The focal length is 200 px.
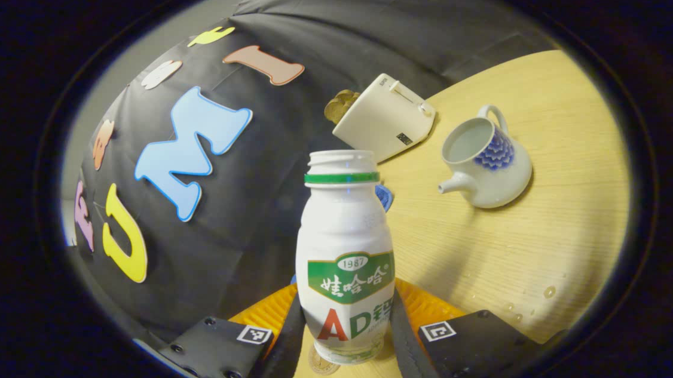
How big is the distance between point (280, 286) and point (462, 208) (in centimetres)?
51.4

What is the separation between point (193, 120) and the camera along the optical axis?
15.74 inches

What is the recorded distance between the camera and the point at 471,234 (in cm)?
16.5

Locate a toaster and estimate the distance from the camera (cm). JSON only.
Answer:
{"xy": [386, 119], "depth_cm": 35.0}

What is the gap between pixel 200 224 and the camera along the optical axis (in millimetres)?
411

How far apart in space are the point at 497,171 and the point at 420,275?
15.7 cm

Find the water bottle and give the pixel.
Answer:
(346,259)

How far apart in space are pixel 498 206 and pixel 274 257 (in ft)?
1.652

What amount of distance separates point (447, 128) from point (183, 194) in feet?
2.161

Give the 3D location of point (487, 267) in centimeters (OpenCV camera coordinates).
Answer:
(13.8, 8.1, 12.2)

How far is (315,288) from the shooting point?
8.5cm

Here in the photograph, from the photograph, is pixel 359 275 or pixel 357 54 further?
pixel 357 54

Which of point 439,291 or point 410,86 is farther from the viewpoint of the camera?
point 410,86

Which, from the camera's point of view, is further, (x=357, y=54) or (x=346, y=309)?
(x=357, y=54)

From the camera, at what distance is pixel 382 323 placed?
91 millimetres

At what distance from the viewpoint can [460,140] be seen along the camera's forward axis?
163 mm

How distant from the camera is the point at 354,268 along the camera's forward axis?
8.2 centimetres

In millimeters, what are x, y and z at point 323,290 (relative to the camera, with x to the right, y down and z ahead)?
(-7, 57, 83)

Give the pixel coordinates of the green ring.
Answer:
(341, 178)

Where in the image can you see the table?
(556, 205)

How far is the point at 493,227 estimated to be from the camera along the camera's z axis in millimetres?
143
